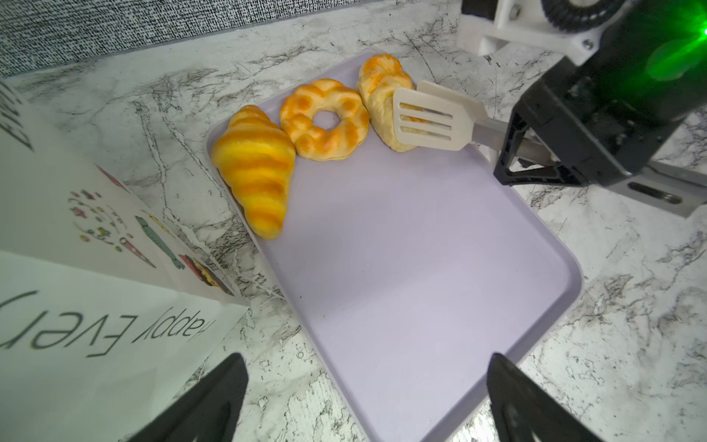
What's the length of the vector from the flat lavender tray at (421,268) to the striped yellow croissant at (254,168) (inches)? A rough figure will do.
8 inches

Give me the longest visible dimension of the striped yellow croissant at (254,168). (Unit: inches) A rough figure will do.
4 inches

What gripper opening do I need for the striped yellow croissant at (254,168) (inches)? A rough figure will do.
3 inches

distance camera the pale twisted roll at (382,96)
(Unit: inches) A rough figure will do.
11 inches

